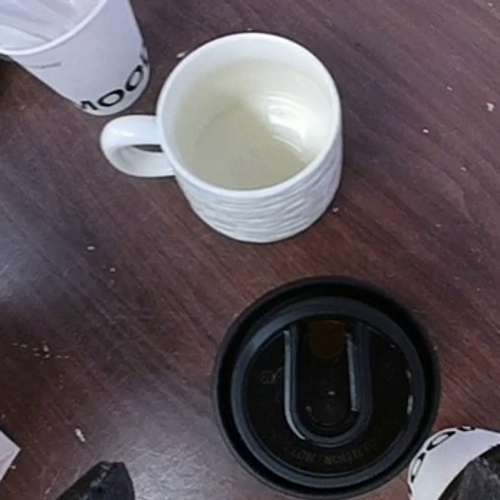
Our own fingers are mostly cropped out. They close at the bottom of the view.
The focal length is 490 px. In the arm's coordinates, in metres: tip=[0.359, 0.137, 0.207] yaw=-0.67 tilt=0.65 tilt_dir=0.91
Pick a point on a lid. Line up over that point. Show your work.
Lid: at (326, 378)
Spot straight below the gripper: (297, 437)
Gap right in the picture ≈ 0.011 m
Gap up in the picture ≈ 0.021 m
Picture right, in the arm's axes = (cos(yaw), sin(yaw)) = (cos(-0.67), sin(-0.67)) = (0.784, -0.621)
Picture up, in the arm's axes = (-sin(yaw), cos(yaw)) = (0.621, 0.784)
Move = gap right × picture right + gap up × picture up = 0.011 × (0.784, -0.621) + 0.021 × (0.621, 0.784) = (0.022, 0.010) m
Goal = tip + move = (0.359, 0.137) + (0.022, 0.010) = (0.381, 0.147) m
Length of the move = √(0.022² + 0.010²) = 0.024 m
Lined up before the move (within 0.02 m)? 0.024 ≥ 0.02, so no
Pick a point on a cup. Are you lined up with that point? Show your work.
Cup: at (246, 122)
Spot straight below the gripper: (297, 437)
Gap right in the picture ≈ -0.029 m
Gap up in the picture ≈ 0.176 m
Picture right, in the arm's axes = (cos(yaw), sin(yaw)) = (cos(-0.67), sin(-0.67)) = (0.784, -0.621)
Picture up, in the arm's axes = (-sin(yaw), cos(yaw)) = (0.621, 0.784)
Move = gap right × picture right + gap up × picture up = -0.029 × (0.784, -0.621) + 0.176 × (0.621, 0.784) = (0.087, 0.156) m
Goal = tip + move = (0.359, 0.137) + (0.087, 0.156) = (0.446, 0.293) m
Length of the move = √(0.087² + 0.156²) = 0.179 m
Lined up (within 0.02 m)? 0.179 ≥ 0.02, so no
